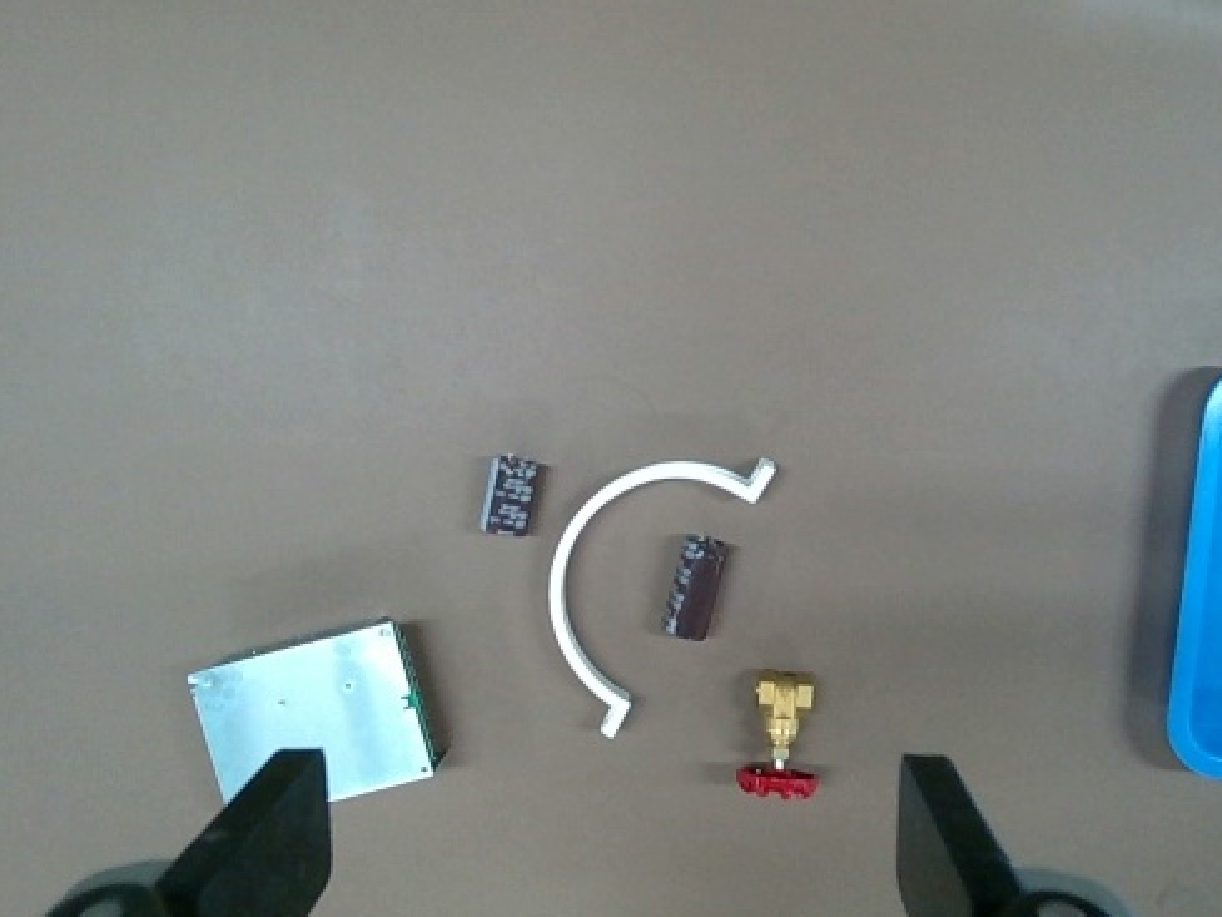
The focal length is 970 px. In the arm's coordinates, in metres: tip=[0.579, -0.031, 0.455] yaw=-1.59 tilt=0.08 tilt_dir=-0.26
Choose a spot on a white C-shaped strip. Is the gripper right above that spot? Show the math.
White C-shaped strip: at (692, 472)
Spot straight below the gripper: (646, 532)
Gap right in the picture ≈ 0.029 m
Gap up in the picture ≈ 0.039 m
Picture right, in the arm's axes = (cos(yaw), sin(yaw)) = (cos(-1.59), sin(-1.59)) = (-0.019, -1.000)
Picture up, in the arm's axes = (-sin(yaw), cos(yaw)) = (1.000, -0.019)
Move = gap right * picture right + gap up * picture up = 0.029 * (-0.019, -1.000) + 0.039 * (1.000, -0.019) = (0.038, -0.030) m
New position = tip + move = (0.579, -0.031) + (0.038, -0.030) = (0.617, -0.061) m
Distance to move = sqrt(0.038^2 + (-0.030)^2) = 0.048 m
Lined up (within 0.02 m)? 0.048 >= 0.02, so no
